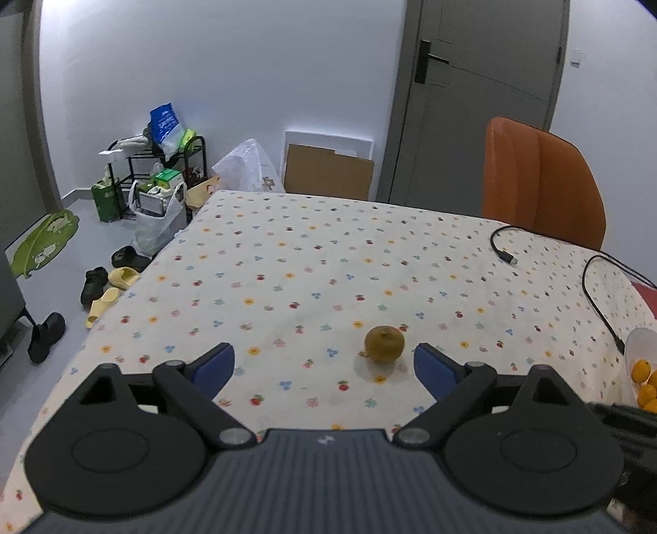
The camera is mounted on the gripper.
Give the depth of the rack near <187, 153> relative to the camera. ~1.43 m
I'm trying to figure out if the orange chair near <542, 185> or the grey door near <485, 95> is closer to the camera. Which? the orange chair
I need to know which of the yellow-green fruit near <385, 344> and the tabletop near <288, 255> is farther from the camera. the tabletop
How far off is the rack near <187, 153> from the yellow-green fruit near <385, 344>? ~1.61 m
If I'm looking through this camera, how far away is the point at <411, 119>? ~1.35 m
